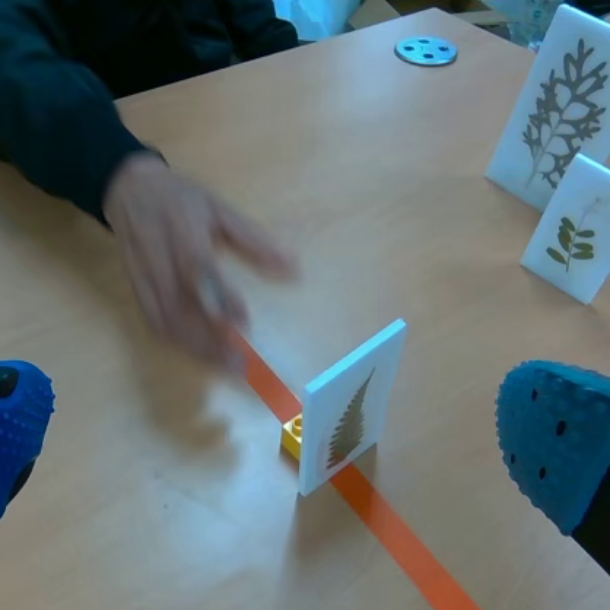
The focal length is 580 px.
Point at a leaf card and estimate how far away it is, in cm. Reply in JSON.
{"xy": [346, 400], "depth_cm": 29.0}
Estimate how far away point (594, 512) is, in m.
0.089
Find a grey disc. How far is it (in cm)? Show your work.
Pixel: (423, 50)
Edge pixels: (396, 51), (456, 51)
Size in pixels = 456 - 396 = 60 px
True size ≈ 6.9 cm
Distance = focal length * true size / size in pixels = 580 * 6.9 / 60 = 66.7 cm
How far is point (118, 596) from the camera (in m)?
0.303
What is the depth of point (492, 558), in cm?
31.4
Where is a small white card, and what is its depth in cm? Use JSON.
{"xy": [593, 218], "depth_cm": 39.4}
